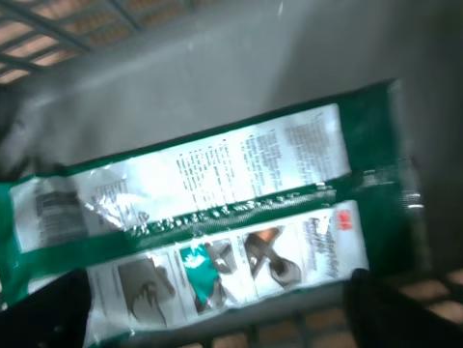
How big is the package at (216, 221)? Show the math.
Physical size ≈ 29.1 cm
Opposite edges: (1, 277), (404, 174)
Size in pixels = √((404 − 1)² + (277 − 174)²) = 416 px
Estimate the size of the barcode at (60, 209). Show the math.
Physical size ≈ 3.5 cm
Opposite edges: (59, 192), (64, 241)
Size in pixels = √((64 − 59)² + (241 − 192)²) = 49 px
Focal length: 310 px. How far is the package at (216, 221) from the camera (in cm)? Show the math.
Distance from the camera = focal length × physical size / size in pixels = 310 × 29.1 / 416 = 21.7 cm
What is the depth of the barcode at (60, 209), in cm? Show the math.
Distance from the camera = focal length × physical size / size in pixels = 310 × 3.5 / 49 = 22.1 cm
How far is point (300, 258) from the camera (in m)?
0.23
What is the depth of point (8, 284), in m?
0.21
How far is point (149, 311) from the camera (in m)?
0.22
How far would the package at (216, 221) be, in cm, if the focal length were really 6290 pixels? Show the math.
Distance from the camera = focal length × physical size / size in pixels = 6290 × 29.1 / 416 = 440.0 cm
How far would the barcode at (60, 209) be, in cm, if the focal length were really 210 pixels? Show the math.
Distance from the camera = focal length × physical size / size in pixels = 210 × 3.5 / 49 = 15.0 cm
